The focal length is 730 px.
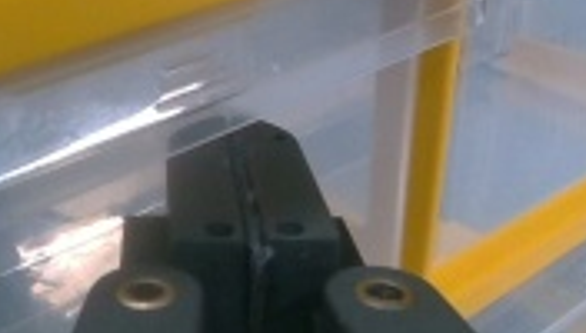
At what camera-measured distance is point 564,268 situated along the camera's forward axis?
7.76 inches

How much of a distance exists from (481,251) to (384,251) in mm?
39

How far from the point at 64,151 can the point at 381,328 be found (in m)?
0.042

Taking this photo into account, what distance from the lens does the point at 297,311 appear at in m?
0.085

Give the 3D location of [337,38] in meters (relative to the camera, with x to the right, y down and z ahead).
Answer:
(0.006, -0.019, 0.112)

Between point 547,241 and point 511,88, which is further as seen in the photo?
point 547,241

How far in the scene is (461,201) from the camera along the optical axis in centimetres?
17.0

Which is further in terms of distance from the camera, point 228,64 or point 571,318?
point 571,318

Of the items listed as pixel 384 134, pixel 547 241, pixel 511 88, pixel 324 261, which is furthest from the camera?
pixel 547 241

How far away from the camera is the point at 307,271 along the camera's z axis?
85 millimetres

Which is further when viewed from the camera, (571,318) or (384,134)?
(571,318)

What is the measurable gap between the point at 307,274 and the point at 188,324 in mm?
19

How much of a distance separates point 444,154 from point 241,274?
7.2 centimetres

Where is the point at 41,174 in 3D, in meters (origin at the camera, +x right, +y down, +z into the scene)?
(-0.031, 0.001, 0.085)

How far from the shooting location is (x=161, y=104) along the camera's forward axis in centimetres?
9.4

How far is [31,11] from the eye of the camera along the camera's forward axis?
0.073 meters

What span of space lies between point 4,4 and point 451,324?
55 mm

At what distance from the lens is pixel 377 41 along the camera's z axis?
11.8 centimetres

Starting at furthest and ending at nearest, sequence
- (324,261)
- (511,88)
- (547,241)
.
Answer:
(547,241)
(511,88)
(324,261)

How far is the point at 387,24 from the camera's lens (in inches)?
4.64

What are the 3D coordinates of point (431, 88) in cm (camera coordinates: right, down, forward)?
(2.4, -1.4, 13.7)

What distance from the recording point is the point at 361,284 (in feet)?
0.262

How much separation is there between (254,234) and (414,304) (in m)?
0.020
